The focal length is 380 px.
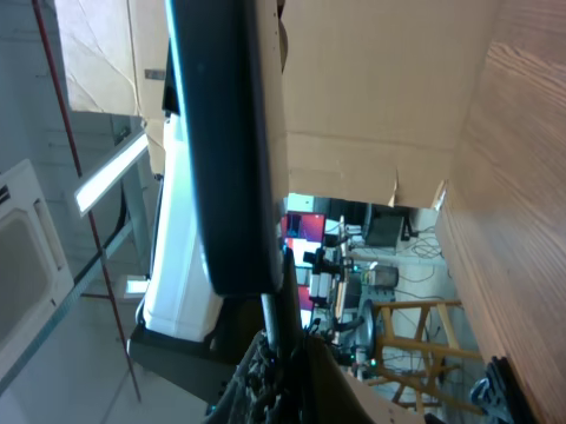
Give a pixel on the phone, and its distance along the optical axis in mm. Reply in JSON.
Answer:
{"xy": [225, 140], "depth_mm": 46}

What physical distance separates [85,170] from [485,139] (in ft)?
12.459

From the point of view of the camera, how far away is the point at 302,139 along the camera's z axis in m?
0.807

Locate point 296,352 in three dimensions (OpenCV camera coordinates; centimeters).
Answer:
(0.3, 2.9, 7.9)

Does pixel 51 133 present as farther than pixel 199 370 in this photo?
Yes

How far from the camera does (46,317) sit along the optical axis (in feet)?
8.435

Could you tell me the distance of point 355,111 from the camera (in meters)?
0.763

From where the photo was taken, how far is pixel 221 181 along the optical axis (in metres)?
0.048

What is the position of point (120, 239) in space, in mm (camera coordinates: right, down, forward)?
(-1696, 290, 4086)

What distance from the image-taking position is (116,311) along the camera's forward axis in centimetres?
441.1

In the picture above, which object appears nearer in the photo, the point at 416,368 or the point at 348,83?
the point at 348,83

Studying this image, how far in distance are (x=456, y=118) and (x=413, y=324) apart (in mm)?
2571

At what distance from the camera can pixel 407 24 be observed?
0.675 m

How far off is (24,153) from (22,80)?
22.21 inches

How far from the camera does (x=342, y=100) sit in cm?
75.6

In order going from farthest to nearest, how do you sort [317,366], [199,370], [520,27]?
[520,27] > [199,370] > [317,366]

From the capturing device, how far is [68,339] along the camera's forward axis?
389.6 cm

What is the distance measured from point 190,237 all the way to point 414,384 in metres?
2.417
